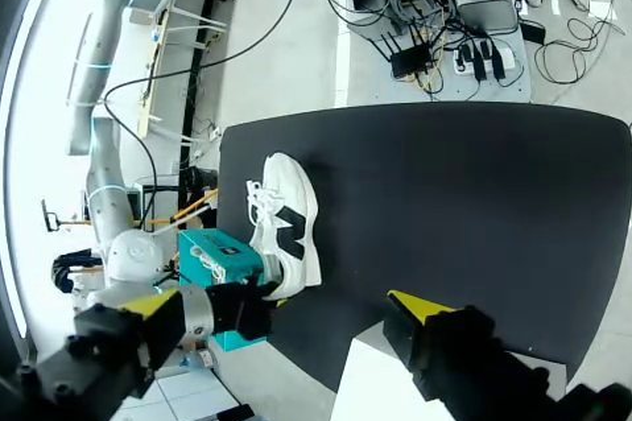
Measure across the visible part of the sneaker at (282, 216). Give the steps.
True span ≈ 28.9 cm
Edge pixels: (279, 153), (287, 295)
Span in pixels = √((287 - 279)² + (295 - 153)²) = 142 px
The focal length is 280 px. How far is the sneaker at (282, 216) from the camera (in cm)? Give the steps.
Depth = focal length × true span / span in pixels = 280 × 28.9 / 142 = 57.0 cm
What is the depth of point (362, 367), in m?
0.374
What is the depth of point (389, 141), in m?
0.499
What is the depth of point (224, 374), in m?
2.836
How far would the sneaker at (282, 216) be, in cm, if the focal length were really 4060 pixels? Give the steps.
Depth = focal length × true span / span in pixels = 4060 × 28.9 / 142 = 826.3 cm
